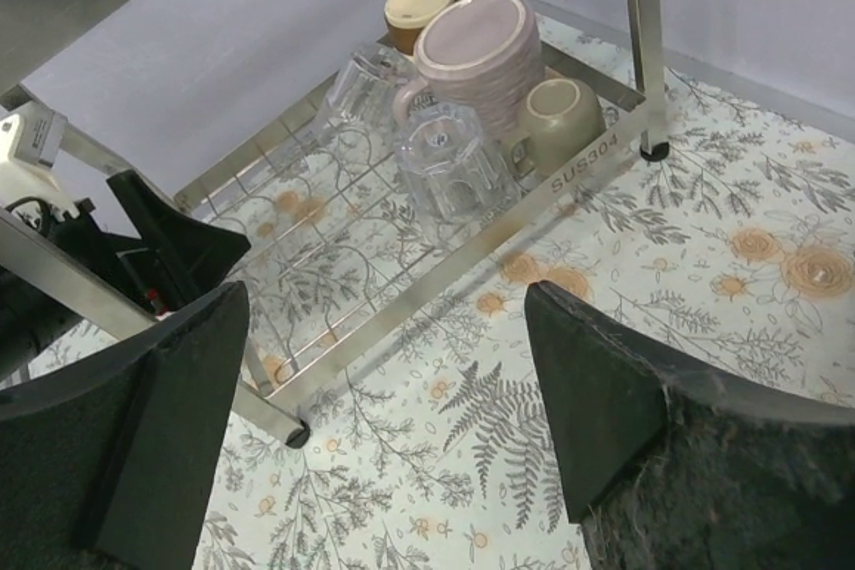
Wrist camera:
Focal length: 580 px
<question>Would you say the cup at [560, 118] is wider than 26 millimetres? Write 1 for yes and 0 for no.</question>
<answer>1</answer>
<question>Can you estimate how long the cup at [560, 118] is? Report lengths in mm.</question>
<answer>79 millimetres.</answer>
